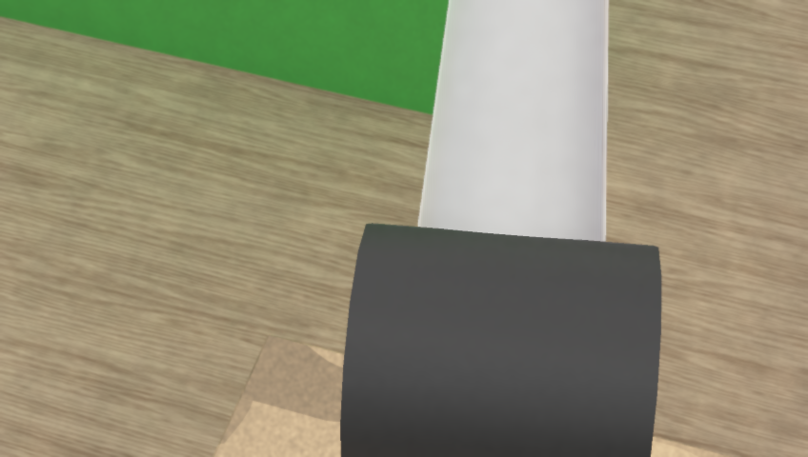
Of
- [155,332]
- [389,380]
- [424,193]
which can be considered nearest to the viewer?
[389,380]

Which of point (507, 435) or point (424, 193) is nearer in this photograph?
point (507, 435)

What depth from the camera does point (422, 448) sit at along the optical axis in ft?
1.500

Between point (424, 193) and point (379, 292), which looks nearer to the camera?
point (379, 292)

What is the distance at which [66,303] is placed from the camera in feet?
6.083

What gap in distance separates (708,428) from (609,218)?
1.077 feet

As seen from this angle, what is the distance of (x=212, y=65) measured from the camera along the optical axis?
6.913ft

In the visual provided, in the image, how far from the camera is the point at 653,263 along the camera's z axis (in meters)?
0.466

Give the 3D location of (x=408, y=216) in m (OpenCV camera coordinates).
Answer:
(0.006, -0.016, 1.932)

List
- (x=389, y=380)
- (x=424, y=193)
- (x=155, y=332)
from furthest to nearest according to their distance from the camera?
(x=155, y=332) → (x=424, y=193) → (x=389, y=380)

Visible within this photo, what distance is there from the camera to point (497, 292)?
1.494 feet

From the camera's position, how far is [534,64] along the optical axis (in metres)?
0.549

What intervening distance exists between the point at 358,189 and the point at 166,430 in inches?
16.80

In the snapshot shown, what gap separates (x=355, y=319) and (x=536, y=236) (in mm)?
72

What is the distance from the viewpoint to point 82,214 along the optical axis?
1.942 meters

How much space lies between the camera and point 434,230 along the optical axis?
48.0 cm

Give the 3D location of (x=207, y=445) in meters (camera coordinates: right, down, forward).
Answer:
(-0.230, 0.254, 1.726)

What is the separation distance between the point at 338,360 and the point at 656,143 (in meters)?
1.067

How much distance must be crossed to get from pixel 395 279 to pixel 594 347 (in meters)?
0.065

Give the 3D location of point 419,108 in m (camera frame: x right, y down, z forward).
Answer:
(0.022, -0.166, 2.034)

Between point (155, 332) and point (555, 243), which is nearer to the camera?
point (555, 243)

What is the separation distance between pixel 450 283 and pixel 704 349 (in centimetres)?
139.3

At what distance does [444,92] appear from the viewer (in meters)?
0.563
